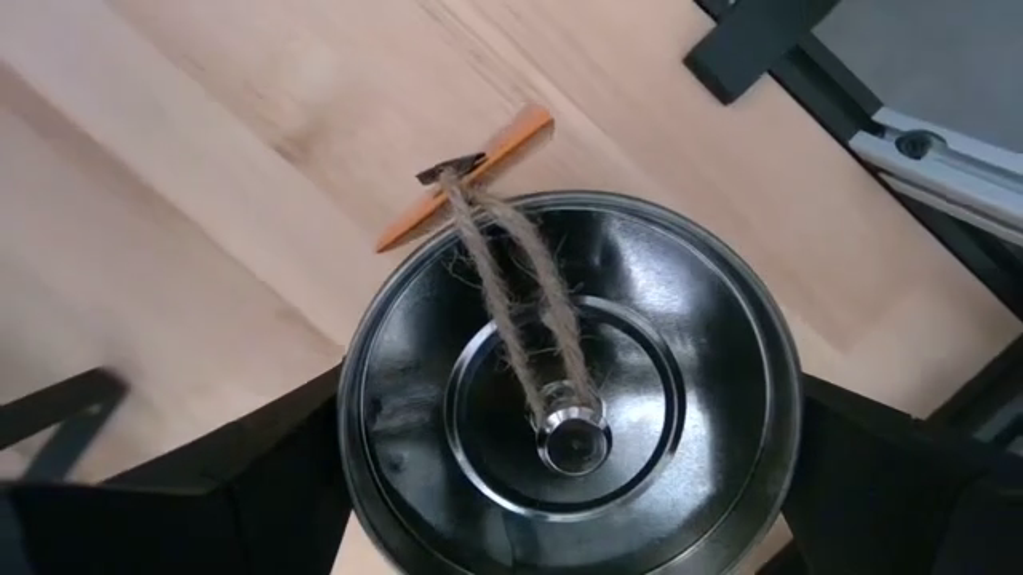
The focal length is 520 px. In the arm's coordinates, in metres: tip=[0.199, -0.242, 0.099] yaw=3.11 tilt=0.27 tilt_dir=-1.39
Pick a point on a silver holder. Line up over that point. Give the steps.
Silver holder: at (568, 396)
Going straight down, the gripper lands at: (563, 382)
Error right in the picture ≈ 0.000 m
Error up in the picture ≈ 0.004 m
Picture right, in the arm's axes = (cos(yaw), sin(yaw)) = (cos(3.11), sin(3.11)) = (-1.000, 0.032)
Picture up, in the arm's axes = (-sin(yaw), cos(yaw)) = (-0.032, -1.000)
Move = error right * picture right + error up * picture up = 0.000 * (-1.000, 0.032) + 0.004 * (-0.032, -1.000) = (0.000, -0.004) m
Target = tip + move = (0.199, -0.242) + (0.000, -0.004) = (0.199, -0.246) m
Distance to move = sqrt(0.000^2 + (-0.004)^2) = 0.004 m
Lined up already (within 0.02 m)? 0.004 < 0.02, so yes
